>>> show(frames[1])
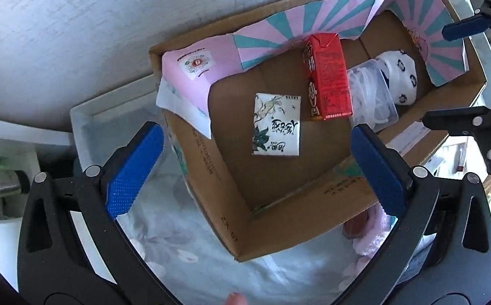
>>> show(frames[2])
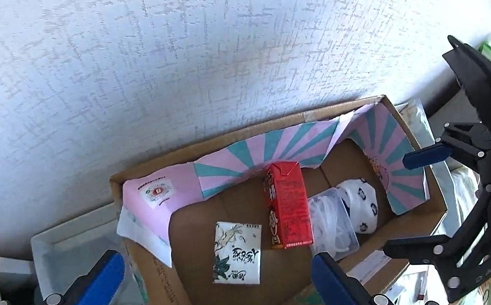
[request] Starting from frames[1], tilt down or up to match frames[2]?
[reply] Up.
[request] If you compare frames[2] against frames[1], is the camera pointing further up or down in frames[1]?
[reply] Down.
